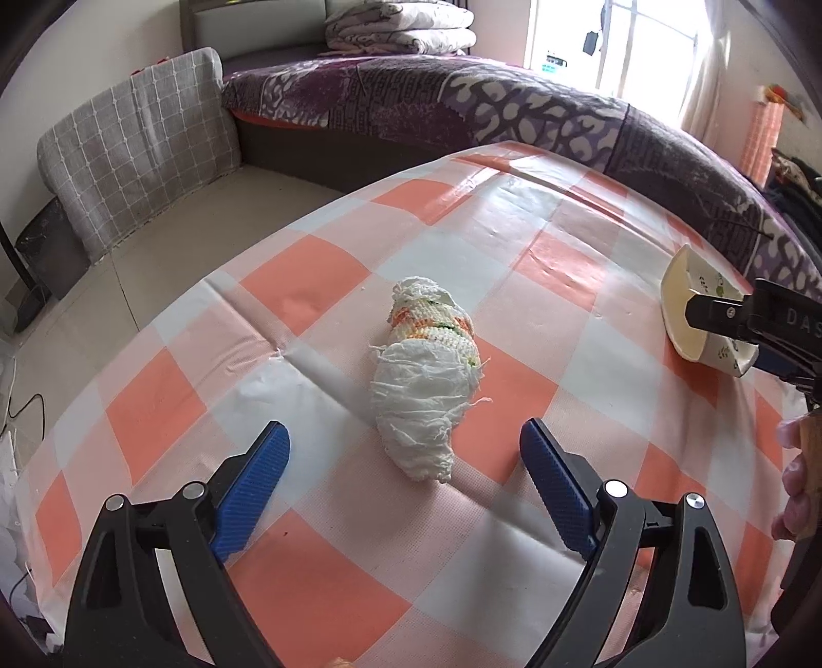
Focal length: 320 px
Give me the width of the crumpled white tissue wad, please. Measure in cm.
3.6
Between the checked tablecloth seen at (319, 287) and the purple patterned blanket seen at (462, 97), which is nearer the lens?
checked tablecloth
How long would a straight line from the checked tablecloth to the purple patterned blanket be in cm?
44.5
